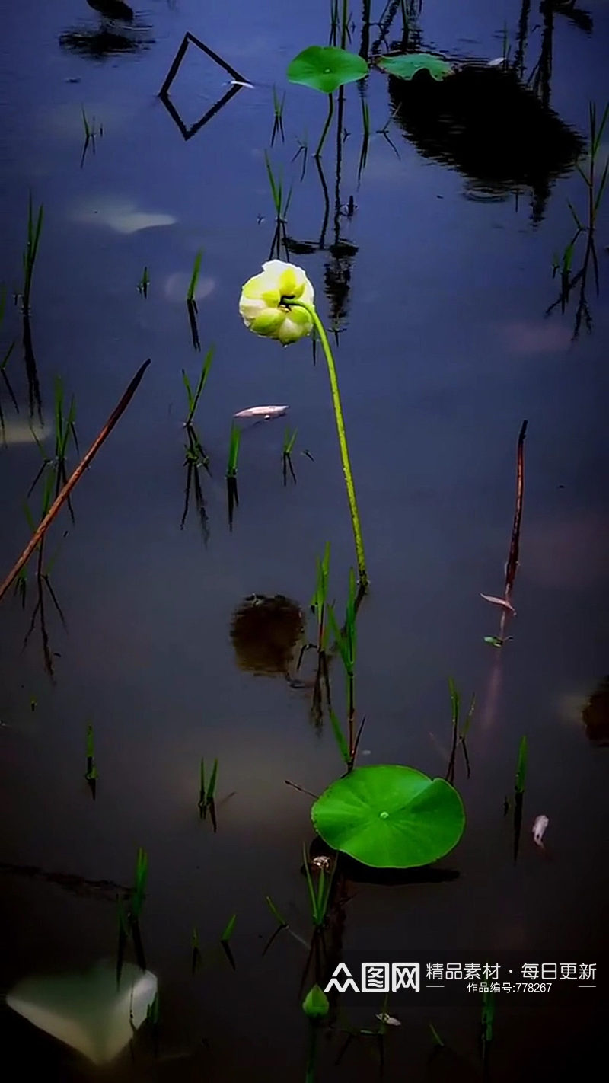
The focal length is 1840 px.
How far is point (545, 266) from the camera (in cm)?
419.7
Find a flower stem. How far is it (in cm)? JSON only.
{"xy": [342, 436], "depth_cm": 317.6}
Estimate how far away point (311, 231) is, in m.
4.342
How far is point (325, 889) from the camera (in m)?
2.644
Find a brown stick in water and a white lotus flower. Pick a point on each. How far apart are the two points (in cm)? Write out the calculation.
Brown stick in water: at (516, 515), depth ~ 308.8 cm
White lotus flower: at (272, 301), depth ~ 316.5 cm
Offset in the image plane ~ 55.0 cm
Depth offset = 316.5 - 308.8 = 7.7 cm
Distance = sqrt(offset in the image plane**2 + depth offset**2) = sqrt(55.0**2 + 7.7**2) = 55.5 cm
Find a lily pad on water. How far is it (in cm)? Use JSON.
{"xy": [390, 816], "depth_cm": 270.5}
